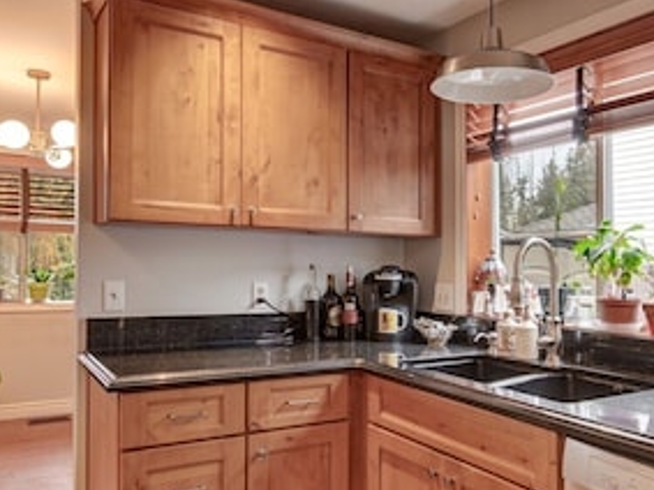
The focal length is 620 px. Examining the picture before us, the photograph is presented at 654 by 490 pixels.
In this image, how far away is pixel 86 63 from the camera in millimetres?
2420

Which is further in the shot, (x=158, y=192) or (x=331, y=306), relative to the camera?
(x=331, y=306)

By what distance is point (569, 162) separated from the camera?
2.50m

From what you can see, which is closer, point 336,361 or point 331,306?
point 336,361

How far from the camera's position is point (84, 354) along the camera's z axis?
91.7 inches

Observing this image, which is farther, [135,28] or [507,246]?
[507,246]

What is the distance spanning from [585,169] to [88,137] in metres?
1.92

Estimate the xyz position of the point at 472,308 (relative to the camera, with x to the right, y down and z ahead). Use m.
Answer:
(0.66, 0.29, 2.72)

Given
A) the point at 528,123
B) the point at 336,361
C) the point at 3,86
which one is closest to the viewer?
the point at 336,361

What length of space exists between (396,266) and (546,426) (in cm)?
157

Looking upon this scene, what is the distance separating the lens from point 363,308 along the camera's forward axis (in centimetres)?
285

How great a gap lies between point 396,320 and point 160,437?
3.96 feet

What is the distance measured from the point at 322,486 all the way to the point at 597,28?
1.90m

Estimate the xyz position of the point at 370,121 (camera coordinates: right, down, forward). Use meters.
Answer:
(0.20, -0.53, 2.72)

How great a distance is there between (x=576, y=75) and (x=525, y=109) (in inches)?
10.4

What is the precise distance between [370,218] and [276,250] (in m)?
0.45

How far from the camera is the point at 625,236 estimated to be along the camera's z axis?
7.02ft

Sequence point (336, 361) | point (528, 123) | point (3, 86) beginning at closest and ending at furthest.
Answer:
point (336, 361) < point (528, 123) < point (3, 86)

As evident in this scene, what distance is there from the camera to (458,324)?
271 centimetres

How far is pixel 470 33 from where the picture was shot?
2793mm

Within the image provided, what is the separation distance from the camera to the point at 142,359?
88.8 inches

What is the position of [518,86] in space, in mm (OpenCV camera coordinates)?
(603, -490, 1921)

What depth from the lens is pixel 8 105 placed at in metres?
4.72
